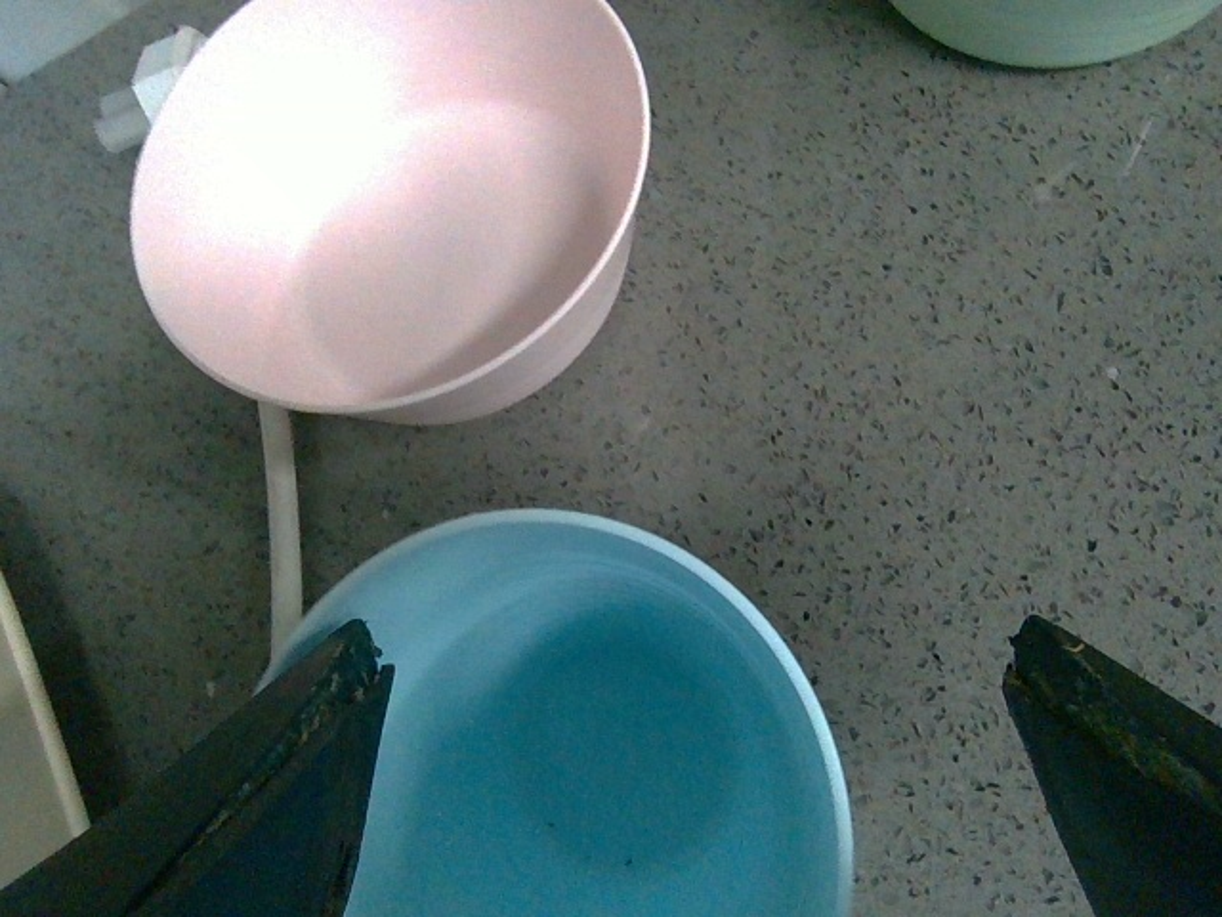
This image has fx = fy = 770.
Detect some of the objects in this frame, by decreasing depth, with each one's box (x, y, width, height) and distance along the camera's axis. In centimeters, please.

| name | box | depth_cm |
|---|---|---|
| beige plastic object | [132, 0, 517, 424] | 20.8 |
| white cable | [258, 401, 46, 256] | 19.3 |

